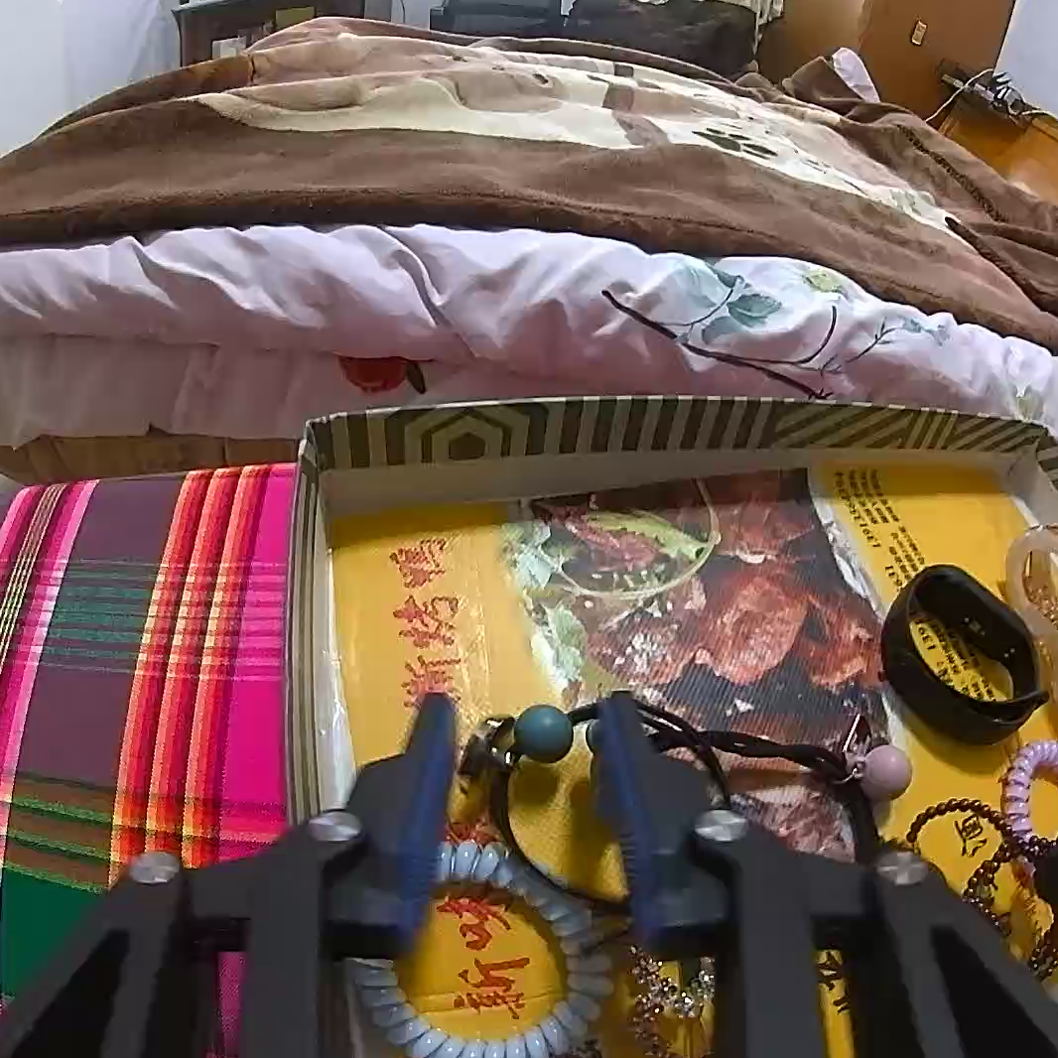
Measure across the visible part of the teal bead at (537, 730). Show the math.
Actual span ≈ 1.4 cm
Edges: (515, 719), (571, 747)
Span in pixels = √((571 − 515)² + (747 − 719)²) = 63 px
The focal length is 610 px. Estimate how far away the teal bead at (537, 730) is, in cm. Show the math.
Distance from the camera = focal length × actual span / span in pixels = 610 × 1.4 / 63 = 13.6 cm
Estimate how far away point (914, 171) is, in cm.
98.1
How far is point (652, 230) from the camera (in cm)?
44.3
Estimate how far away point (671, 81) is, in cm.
117.0
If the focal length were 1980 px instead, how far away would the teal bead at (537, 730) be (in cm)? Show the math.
Distance from the camera = focal length × actual span / span in pixels = 1980 × 1.4 / 63 = 44.0 cm
